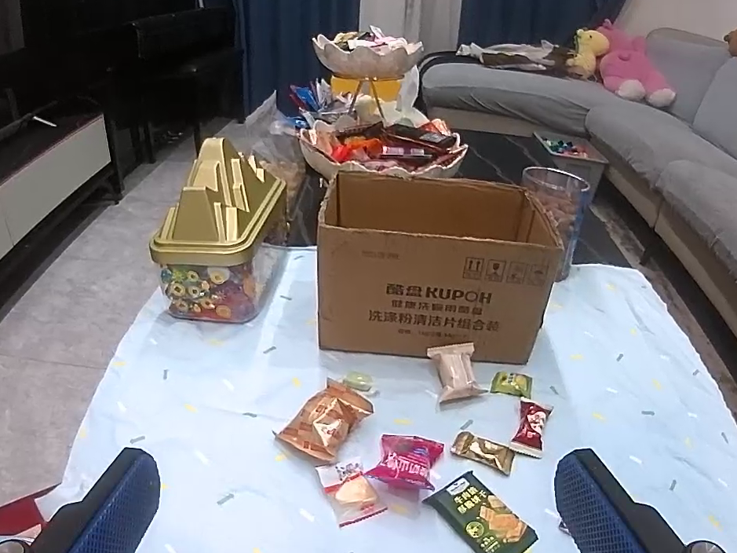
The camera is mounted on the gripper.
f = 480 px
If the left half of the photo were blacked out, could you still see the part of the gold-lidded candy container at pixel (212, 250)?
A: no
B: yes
A
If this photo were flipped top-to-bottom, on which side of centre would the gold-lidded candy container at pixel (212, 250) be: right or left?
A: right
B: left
B
